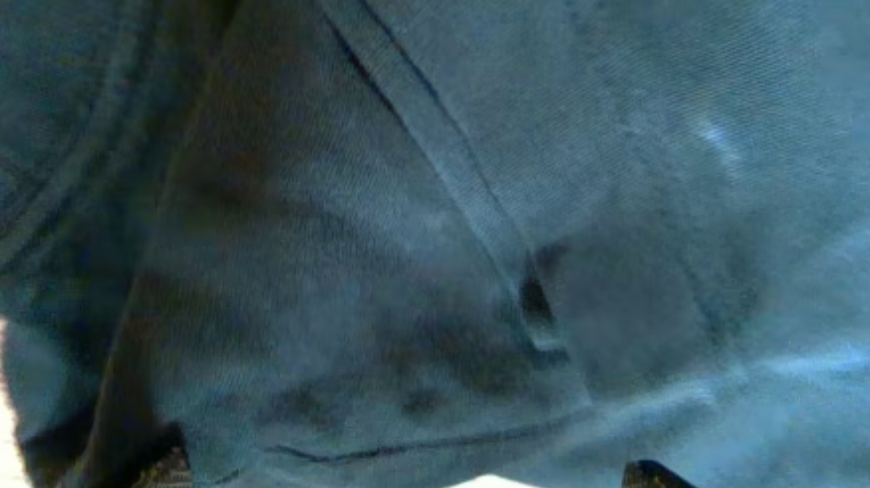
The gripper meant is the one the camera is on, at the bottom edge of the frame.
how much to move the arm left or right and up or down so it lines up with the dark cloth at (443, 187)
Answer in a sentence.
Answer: Shift 0.3 inches to the right and 1.4 inches up.
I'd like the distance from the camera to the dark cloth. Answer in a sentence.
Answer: I'd say 4.1 inches.
